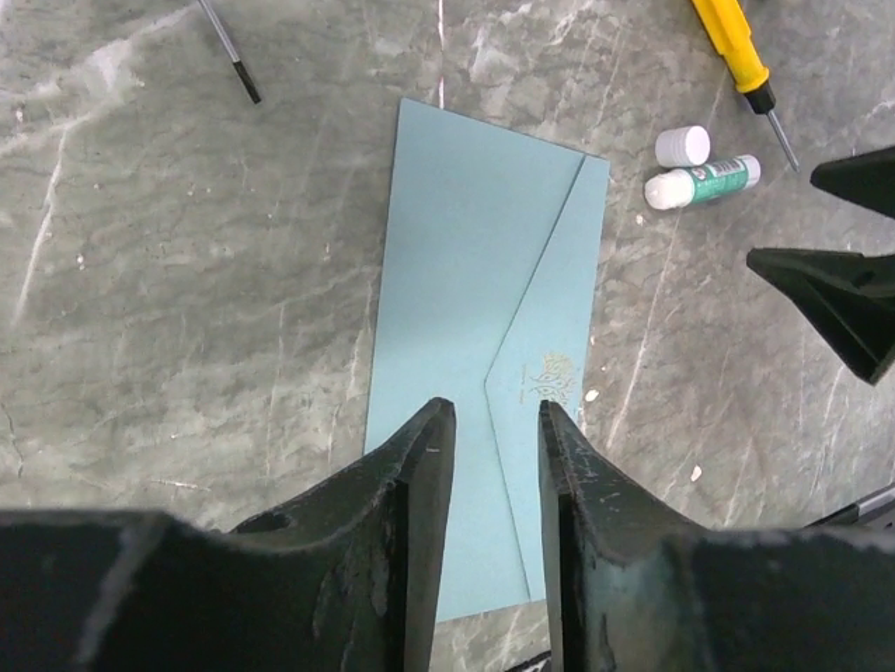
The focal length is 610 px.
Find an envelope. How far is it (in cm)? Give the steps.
Location: (494, 191)
Edges: (451, 617), (505, 131)
Span in pixels = √((505 - 451)² + (617 - 131)²) = 489 px
Actual span ≈ 22.0 cm
Distance = focal length × actual span / span in pixels = 610 × 22.0 / 489 = 27.4 cm
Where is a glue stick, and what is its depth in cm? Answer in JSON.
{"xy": [676, 188], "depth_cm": 30.7}
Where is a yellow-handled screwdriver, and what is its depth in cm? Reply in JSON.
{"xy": [730, 27], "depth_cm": 32.0}
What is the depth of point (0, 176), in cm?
17.0
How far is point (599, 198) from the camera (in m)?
0.299
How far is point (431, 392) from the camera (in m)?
0.256
